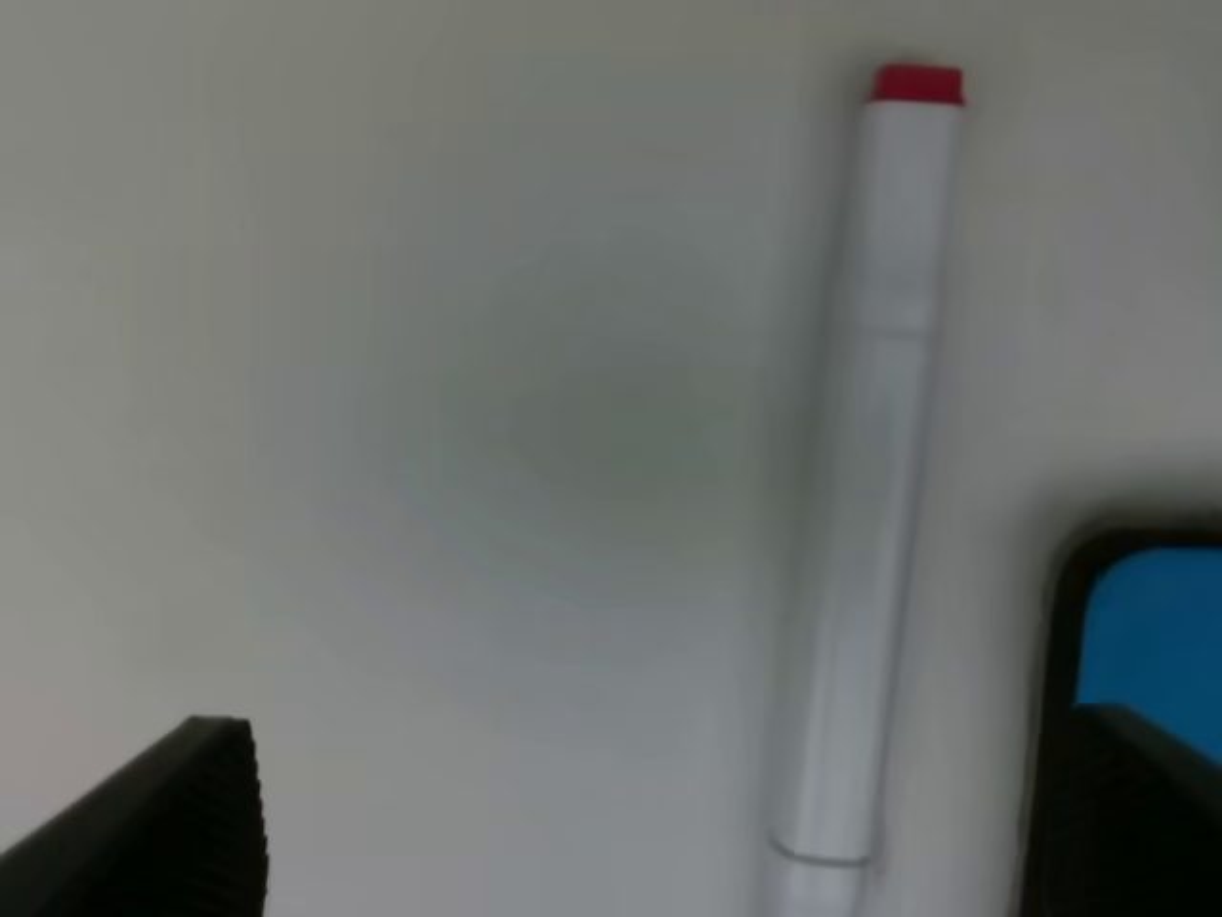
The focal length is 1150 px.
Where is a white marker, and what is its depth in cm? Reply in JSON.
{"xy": [881, 325], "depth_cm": 16.0}
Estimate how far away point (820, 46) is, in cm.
15.5
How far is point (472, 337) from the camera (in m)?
0.161
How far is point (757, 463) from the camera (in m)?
0.162
